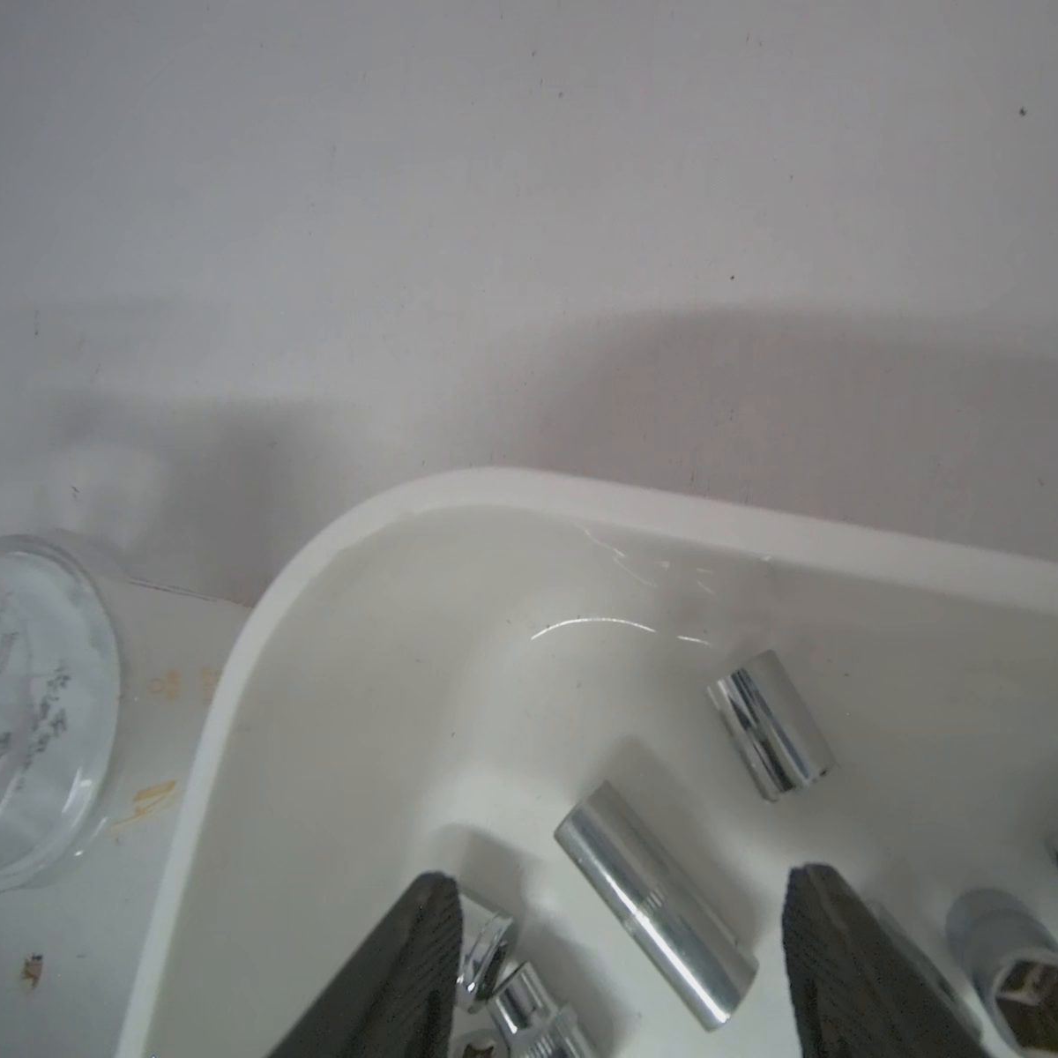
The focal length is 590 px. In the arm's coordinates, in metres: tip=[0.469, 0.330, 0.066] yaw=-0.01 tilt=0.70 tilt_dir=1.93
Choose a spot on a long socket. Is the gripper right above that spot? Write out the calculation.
Long socket: at (657, 917)
Going straight down, the gripper lands at: (643, 828)
Error right in the picture ≈ 0.004 m
Error up in the picture ≈ -0.015 m
Picture right, in the arm's axes = (cos(yaw), sin(yaw)) = (cos(-0.01), sin(-0.01)) = (1.000, -0.010)
Picture up, in the arm's axes = (-sin(yaw), cos(yaw)) = (0.010, 1.000)
Move = error right * picture right + error up * picture up = 0.004 * (1.000, -0.010) + (-0.015) * (0.010, 1.000) = (0.004, -0.015) m
Target = tip + move = (0.469, 0.330) + (0.004, -0.015) = (0.473, 0.315) m
Length of the move = sqrt(0.004^2 + (-0.015)^2) = 0.016 m
Lined up (within 0.02 m)? 0.016 < 0.02, so yes
